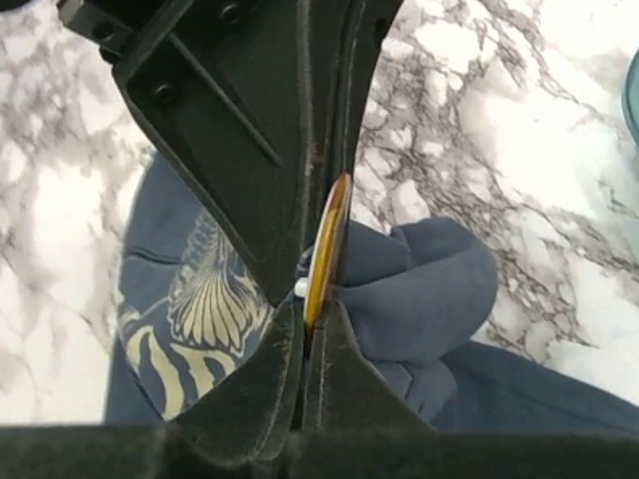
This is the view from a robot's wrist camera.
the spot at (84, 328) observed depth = 41.1 cm
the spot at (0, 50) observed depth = 55.7 cm
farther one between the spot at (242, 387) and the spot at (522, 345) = The spot at (522, 345)
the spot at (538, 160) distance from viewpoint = 41.5 cm
